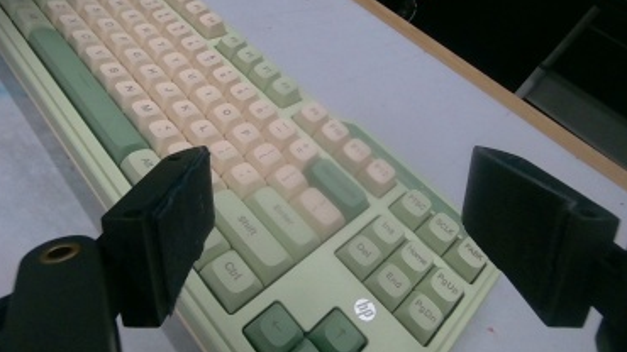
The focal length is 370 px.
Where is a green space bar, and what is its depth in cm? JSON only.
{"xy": [119, 137], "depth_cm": 18.7}
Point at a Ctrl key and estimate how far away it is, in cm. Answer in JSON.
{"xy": [226, 273], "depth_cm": 15.4}
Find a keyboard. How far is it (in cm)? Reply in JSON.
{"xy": [343, 273], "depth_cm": 17.5}
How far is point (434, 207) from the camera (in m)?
0.22
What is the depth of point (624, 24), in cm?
123.9
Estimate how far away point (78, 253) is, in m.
0.06
